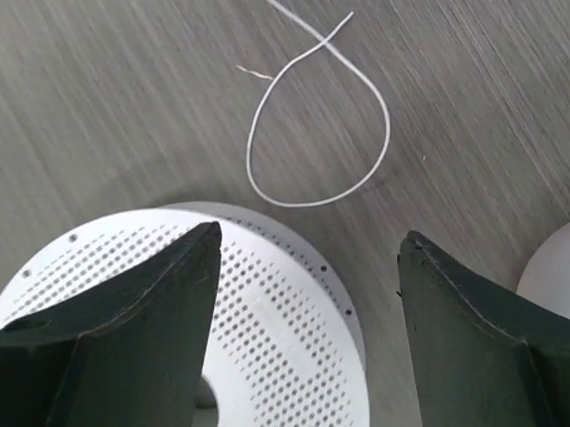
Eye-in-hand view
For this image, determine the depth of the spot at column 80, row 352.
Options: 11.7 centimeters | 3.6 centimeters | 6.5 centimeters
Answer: 6.5 centimeters
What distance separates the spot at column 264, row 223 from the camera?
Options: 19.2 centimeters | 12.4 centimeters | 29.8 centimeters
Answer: 29.8 centimeters
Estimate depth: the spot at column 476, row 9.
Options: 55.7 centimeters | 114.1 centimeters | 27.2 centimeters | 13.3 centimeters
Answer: 27.2 centimeters
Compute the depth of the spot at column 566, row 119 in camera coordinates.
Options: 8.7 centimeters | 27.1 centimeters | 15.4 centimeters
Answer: 27.1 centimeters
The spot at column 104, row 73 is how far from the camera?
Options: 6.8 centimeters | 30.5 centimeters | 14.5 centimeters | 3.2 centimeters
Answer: 30.5 centimeters
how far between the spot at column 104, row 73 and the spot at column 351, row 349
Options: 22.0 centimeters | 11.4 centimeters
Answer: 22.0 centimeters
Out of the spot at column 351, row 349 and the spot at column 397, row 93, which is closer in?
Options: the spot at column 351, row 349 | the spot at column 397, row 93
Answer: the spot at column 351, row 349
